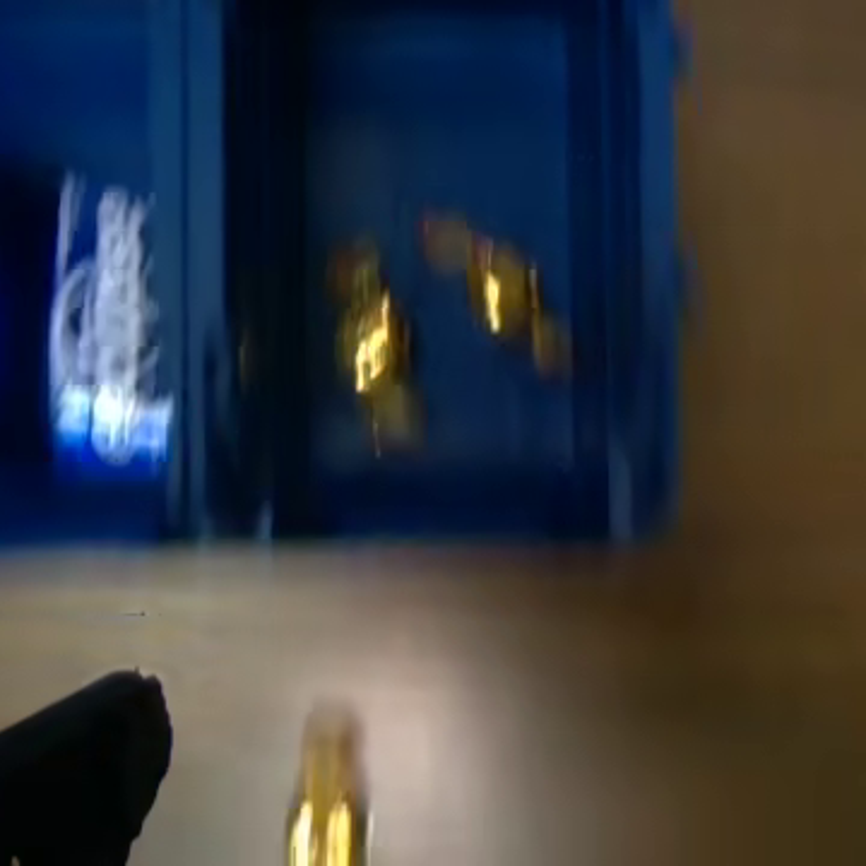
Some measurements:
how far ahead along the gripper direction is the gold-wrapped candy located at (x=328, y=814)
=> About 3.1in.
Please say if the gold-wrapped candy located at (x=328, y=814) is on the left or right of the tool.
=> Left.
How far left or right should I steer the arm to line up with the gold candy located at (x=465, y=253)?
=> 1.0in to the left.
